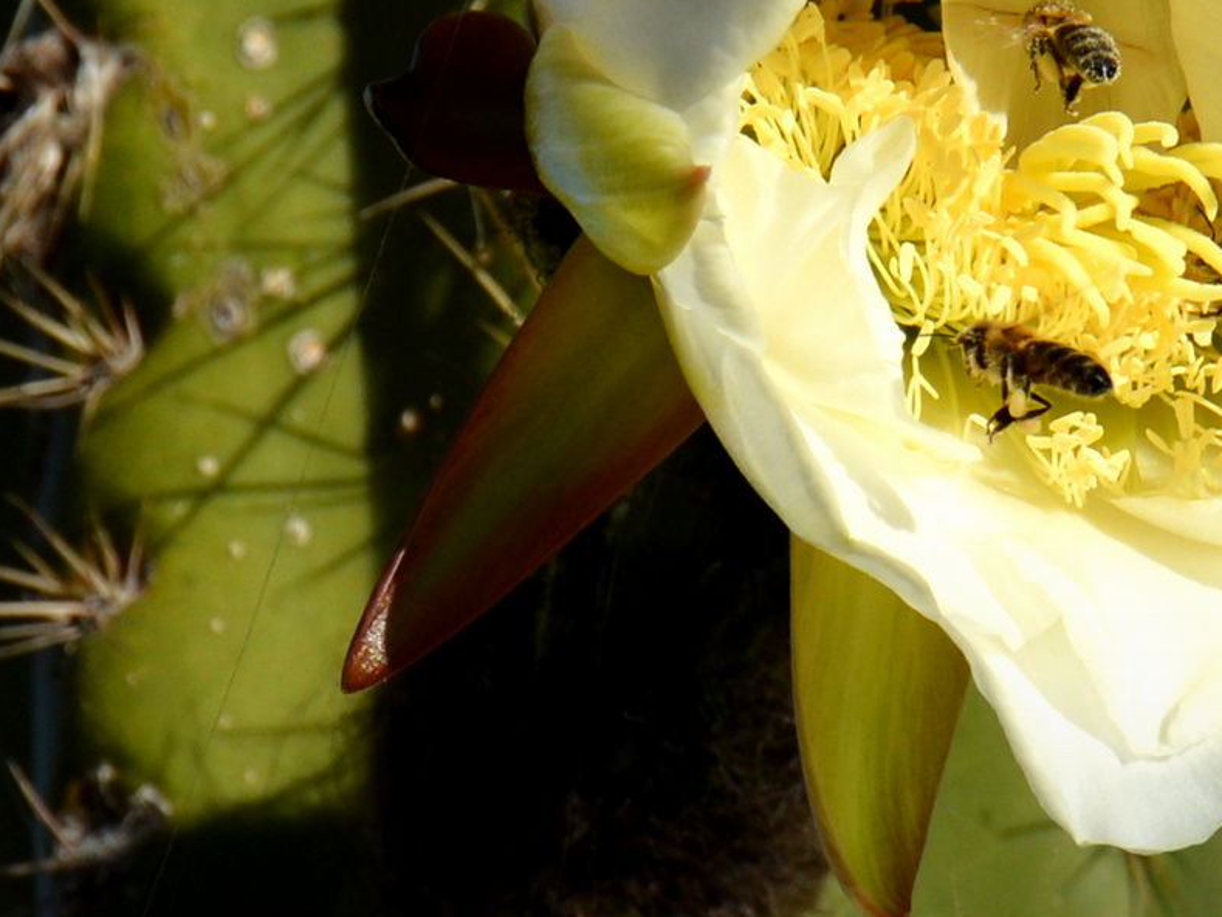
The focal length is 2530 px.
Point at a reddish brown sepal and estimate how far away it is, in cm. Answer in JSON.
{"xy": [532, 457], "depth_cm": 20.0}
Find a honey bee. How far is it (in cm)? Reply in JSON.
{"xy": [1029, 369], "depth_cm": 22.0}
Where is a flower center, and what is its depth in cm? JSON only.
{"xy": [1069, 242], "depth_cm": 23.1}
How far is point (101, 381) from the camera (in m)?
0.264
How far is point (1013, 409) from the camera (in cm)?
22.3
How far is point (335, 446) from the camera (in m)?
0.256
